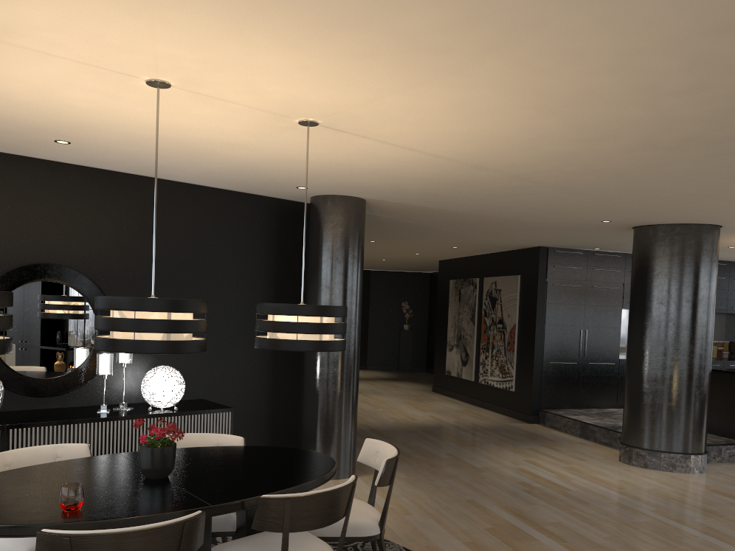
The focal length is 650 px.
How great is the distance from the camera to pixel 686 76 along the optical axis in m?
2.94

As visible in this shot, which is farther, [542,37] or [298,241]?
[298,241]

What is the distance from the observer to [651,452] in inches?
281

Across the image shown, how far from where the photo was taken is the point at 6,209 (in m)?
5.02

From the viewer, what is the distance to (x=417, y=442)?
8127 mm

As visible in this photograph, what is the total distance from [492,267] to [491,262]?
0.11 meters

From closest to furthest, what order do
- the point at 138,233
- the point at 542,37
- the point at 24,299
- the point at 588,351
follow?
the point at 542,37 < the point at 24,299 < the point at 138,233 < the point at 588,351

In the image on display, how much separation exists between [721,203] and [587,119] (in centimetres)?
300

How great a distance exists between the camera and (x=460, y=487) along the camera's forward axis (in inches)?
238

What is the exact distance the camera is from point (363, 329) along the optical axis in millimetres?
17705

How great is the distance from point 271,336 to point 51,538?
1.64 meters

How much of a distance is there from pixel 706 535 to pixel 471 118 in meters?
3.77

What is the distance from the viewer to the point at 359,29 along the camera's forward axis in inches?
102

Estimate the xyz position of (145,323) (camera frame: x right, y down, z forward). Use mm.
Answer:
(-1022, 222, 2995)

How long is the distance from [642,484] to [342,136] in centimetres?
478

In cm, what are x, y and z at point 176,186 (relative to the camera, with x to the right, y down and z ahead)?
(-170, -79, 591)

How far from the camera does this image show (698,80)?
297 centimetres

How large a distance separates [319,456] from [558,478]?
145 inches

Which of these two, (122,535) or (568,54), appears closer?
(122,535)

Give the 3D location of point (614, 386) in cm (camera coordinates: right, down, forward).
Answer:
(397, 178, 1035)

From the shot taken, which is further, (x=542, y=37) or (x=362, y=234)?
(x=362, y=234)

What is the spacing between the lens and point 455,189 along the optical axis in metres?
5.75

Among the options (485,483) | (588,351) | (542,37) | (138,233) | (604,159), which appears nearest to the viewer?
(542,37)
